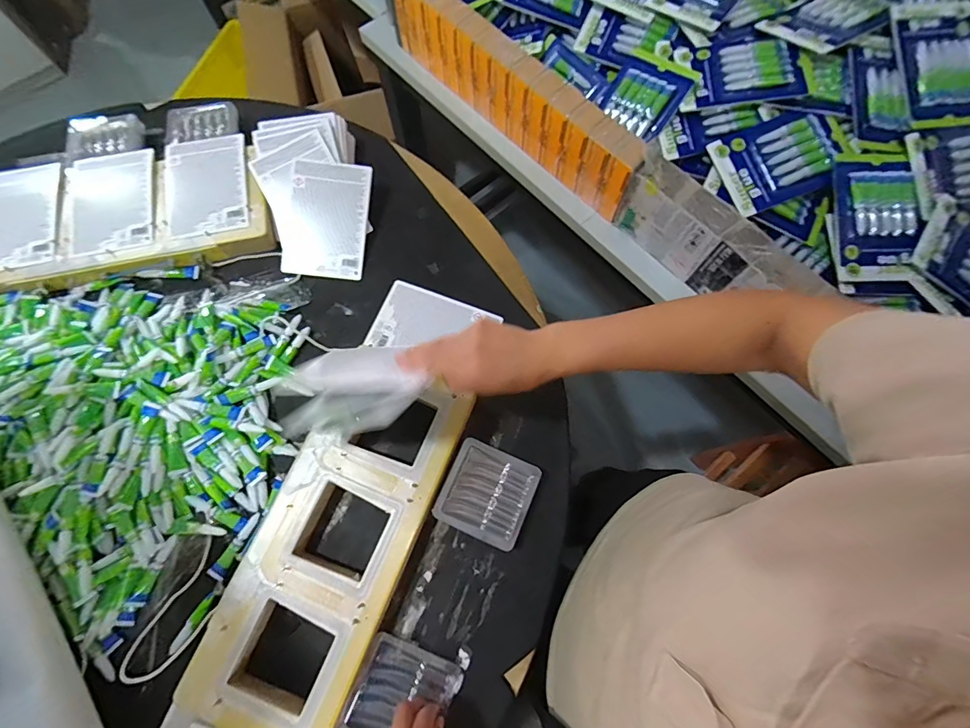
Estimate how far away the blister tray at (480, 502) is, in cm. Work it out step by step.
Opposite edges: (506, 453), (469, 535)
Physical size ≈ 11.3 cm
Size in the image = sqrt((506 - 469)^2 + (535 - 453)^2) = 90 px
Focal length ≈ 430 px
Distance = focal length * physical size / size in the image = 430 * 11.3 / 90 = 54.0 cm
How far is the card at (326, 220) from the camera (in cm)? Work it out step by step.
Opposite edges: (326, 162), (326, 278)
Physical size ≈ 17.1 cm
Size in the image = 278 - 162 = 116 px
Distance = focal length * physical size / size in the image = 430 * 17.1 / 116 = 63.4 cm
